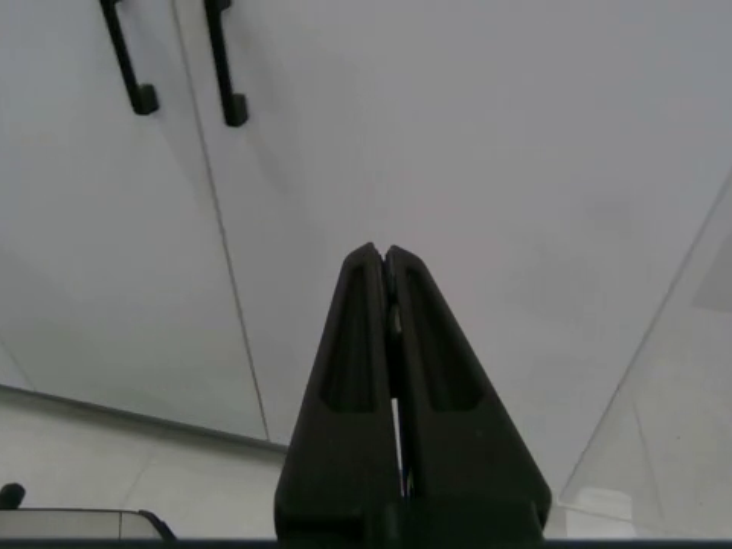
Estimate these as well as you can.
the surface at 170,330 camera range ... 58.2 centimetres
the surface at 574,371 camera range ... 48.8 centimetres
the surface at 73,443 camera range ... 79.1 centimetres
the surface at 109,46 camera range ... 37.3 centimetres
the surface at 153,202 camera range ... 46.3 centimetres
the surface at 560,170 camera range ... 36.5 centimetres
